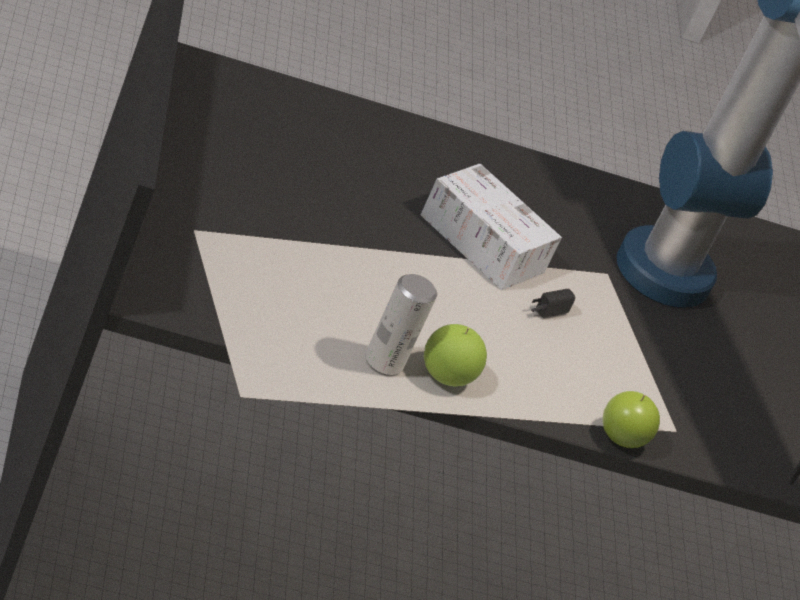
[request] I'd like to know the distance between the plug at (554, 303) and the box at (490, 226). In centimetres, please.
[reply] 14
[request] How much distance separates the camera from the can at (401, 324)? In centimetres, please.
[reply] 332
[request] What distance is there between the can at (401, 324) and the surface at (588, 466)? In centimetres, please.
[reply] 125
[request] What's the distance from my viewpoint to the plug at (554, 303)? In centimetres, please.
[reply] 356
[request] how much farther is the surface at (588, 466) compared to the surface at (177, 134)
In centimetres, please.
[reply] 89
[request] distance camera the box at (490, 226)
In centimetres, please.
[reply] 358
[request] How far away does the surface at (657, 533) sit from the point where this was shot? In centimetres, please.
[reply] 443
[request] The surface at (141, 57) — depth? In centimetres, please.
[reply] 364
